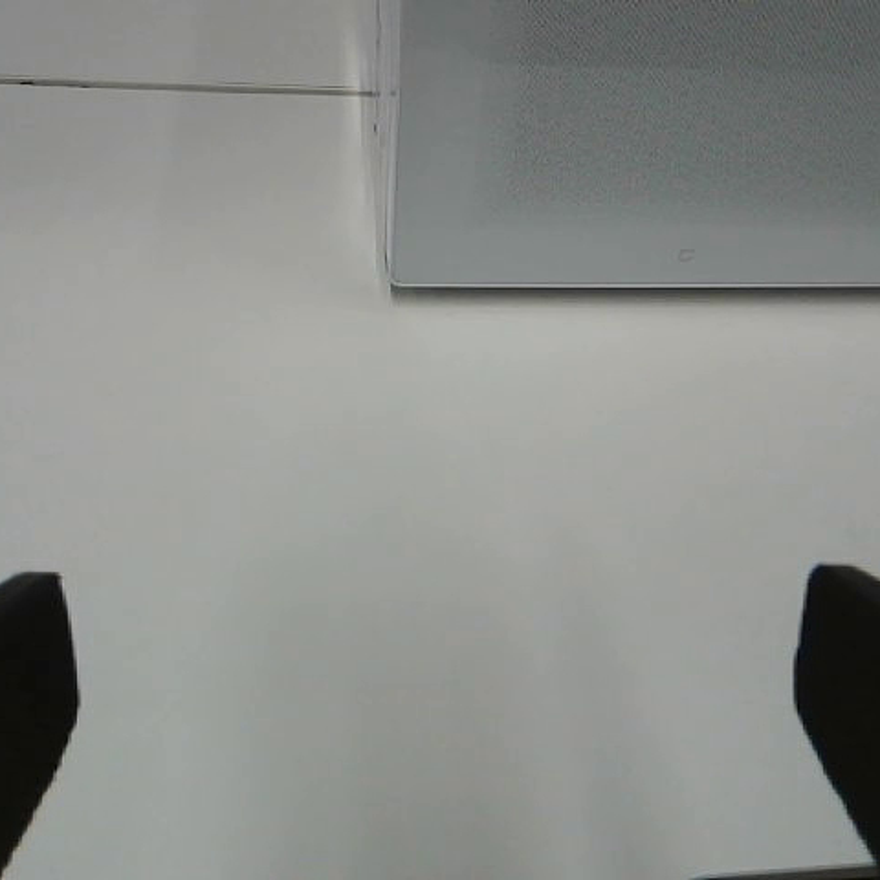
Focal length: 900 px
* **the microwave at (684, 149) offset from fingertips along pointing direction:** 0.357 meters.
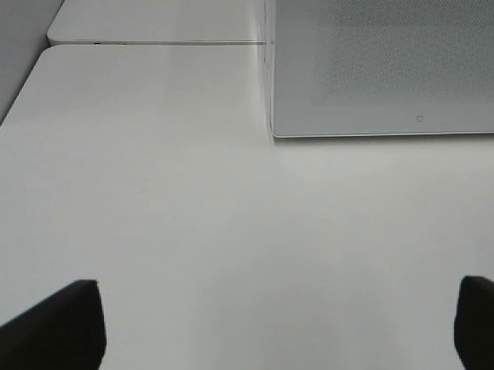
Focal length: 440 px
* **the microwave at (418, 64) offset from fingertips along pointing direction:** 0.372 meters.
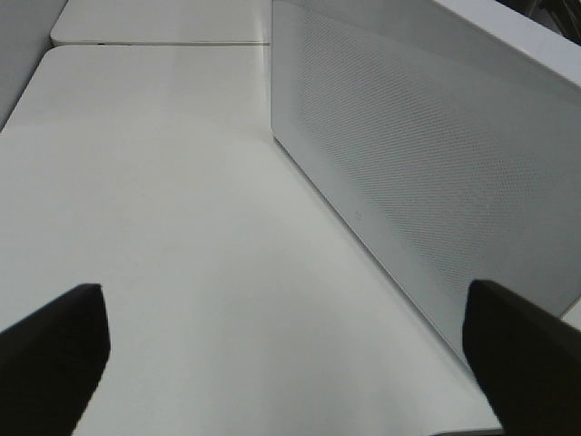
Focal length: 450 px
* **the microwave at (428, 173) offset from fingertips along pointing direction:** 0.195 meters.
